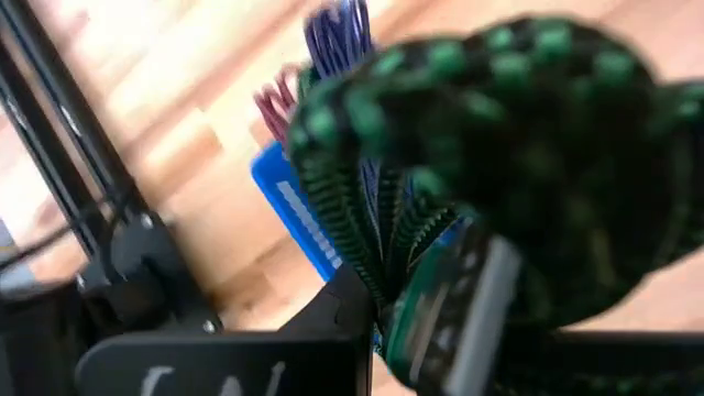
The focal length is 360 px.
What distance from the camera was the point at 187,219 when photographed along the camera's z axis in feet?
1.058

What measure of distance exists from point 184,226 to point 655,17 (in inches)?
14.90

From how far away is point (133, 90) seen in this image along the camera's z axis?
0.327m

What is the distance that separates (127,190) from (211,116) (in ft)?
0.366

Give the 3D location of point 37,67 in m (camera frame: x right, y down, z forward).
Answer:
(-0.303, -0.128, 0.337)

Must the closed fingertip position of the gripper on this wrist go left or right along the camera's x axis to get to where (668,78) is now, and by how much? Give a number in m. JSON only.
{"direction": "right", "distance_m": 0.178}

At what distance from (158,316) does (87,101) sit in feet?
0.730

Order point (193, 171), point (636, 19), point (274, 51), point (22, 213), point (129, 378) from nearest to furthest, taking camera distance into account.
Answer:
1. point (129, 378)
2. point (636, 19)
3. point (274, 51)
4. point (193, 171)
5. point (22, 213)

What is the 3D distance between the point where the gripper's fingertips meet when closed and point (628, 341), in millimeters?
76

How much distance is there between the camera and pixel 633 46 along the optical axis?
0.709ft

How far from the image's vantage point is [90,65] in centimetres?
33.9

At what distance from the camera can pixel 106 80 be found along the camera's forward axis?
335 mm

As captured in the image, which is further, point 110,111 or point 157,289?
point 110,111

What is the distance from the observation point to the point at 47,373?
0.649ft

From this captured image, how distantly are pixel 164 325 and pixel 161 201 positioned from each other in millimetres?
111

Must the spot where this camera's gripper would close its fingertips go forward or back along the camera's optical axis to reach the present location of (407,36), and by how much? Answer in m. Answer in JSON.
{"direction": "forward", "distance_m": 0.144}

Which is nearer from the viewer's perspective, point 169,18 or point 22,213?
point 169,18

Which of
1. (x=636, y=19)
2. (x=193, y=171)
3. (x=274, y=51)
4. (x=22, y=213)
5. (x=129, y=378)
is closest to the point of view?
(x=129, y=378)

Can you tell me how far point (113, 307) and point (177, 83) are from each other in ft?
0.631

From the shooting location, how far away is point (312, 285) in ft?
0.962

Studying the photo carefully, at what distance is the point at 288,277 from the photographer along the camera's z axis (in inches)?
11.77

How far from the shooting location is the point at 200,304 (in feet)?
0.998

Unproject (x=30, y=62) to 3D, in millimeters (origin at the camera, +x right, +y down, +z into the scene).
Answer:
(-311, -134, 339)

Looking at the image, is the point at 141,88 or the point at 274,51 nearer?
the point at 274,51

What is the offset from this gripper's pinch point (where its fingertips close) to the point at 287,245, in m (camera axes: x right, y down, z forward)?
(-0.066, 0.018, 0.187)

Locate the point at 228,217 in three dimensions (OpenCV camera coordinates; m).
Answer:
(-0.110, 0.014, 0.310)

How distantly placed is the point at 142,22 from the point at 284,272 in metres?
0.258
